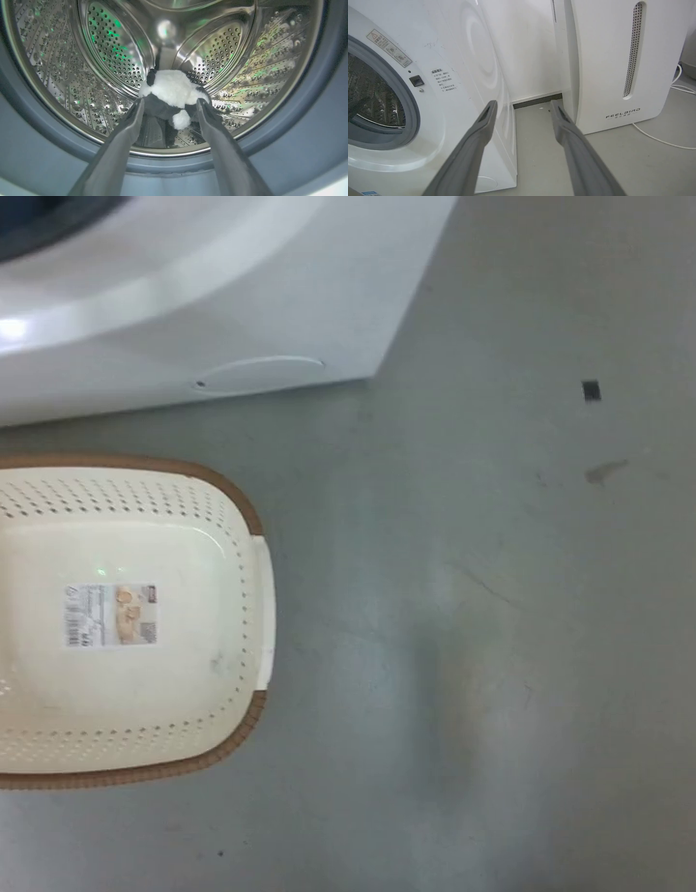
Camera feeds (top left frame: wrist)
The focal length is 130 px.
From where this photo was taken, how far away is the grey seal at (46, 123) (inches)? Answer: 5.9 in
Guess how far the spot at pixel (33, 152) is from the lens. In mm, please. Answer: 124 mm
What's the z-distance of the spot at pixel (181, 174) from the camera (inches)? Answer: 7.1 in
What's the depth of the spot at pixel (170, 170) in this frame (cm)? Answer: 18.8 cm
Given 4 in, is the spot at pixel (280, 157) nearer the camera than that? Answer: no
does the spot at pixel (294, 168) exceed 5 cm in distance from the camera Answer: yes
